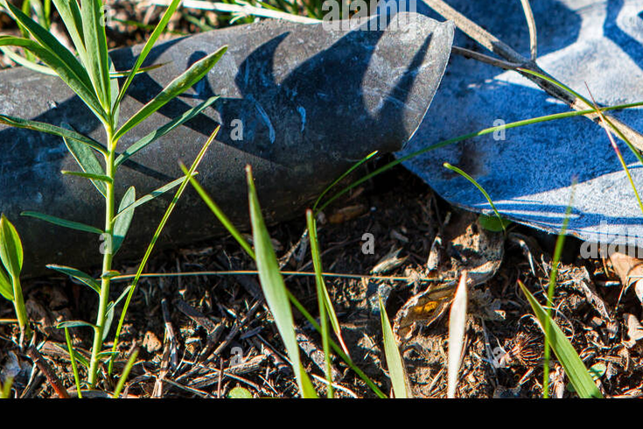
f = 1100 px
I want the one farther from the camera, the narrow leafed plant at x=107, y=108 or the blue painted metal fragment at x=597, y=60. The blue painted metal fragment
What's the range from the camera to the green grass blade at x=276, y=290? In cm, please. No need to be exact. Roughly 18 centimeters
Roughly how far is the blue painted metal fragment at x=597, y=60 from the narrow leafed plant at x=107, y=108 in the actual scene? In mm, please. Roughly 113 millimeters
